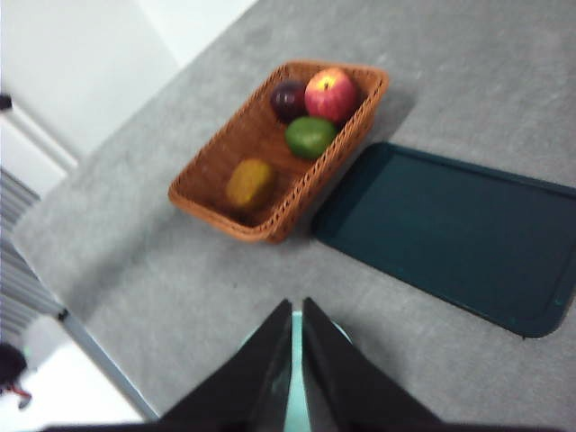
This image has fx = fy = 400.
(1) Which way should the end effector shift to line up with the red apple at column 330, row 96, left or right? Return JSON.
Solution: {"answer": "right"}
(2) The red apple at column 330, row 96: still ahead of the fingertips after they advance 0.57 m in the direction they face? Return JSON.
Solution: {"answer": false}
